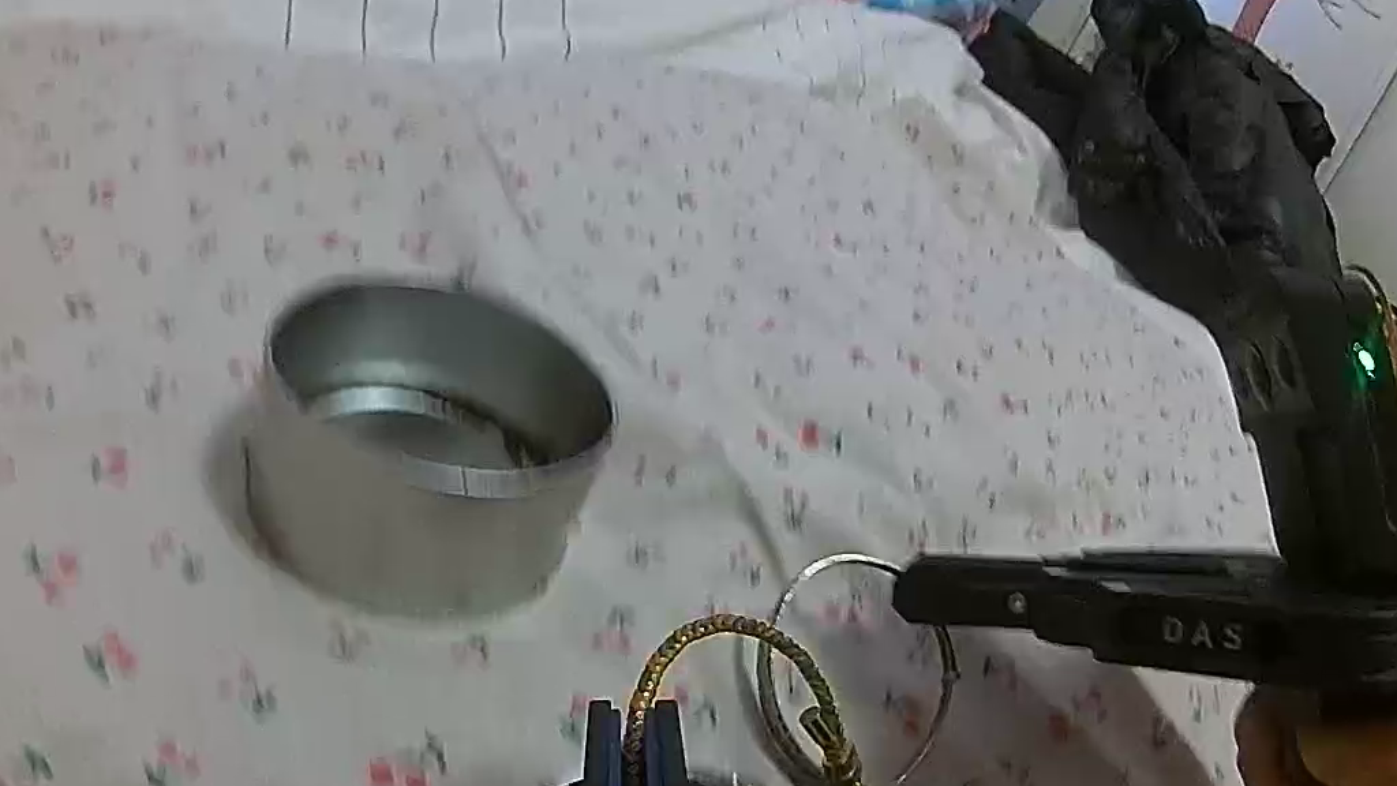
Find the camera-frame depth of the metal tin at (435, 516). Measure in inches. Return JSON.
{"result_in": 7.6}
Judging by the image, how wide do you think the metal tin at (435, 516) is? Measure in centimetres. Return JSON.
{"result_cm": 8.5}
